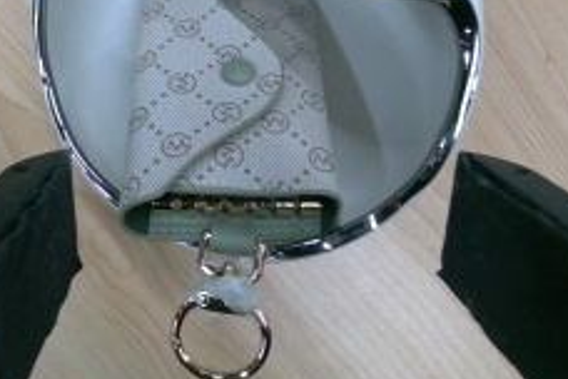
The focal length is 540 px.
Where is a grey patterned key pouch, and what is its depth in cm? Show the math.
Pixel: (230, 193)
Opposite edges: (130, 135), (333, 157)
Apparent size = √((333 - 130)² + (157 - 135)²) = 204 px
Real size ≈ 6.0 cm
Distance from the camera = focal length × real size / apparent size = 540 × 6.0 / 204 = 15.9 cm
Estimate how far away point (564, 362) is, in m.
0.069
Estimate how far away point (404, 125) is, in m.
0.160
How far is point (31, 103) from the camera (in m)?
0.237
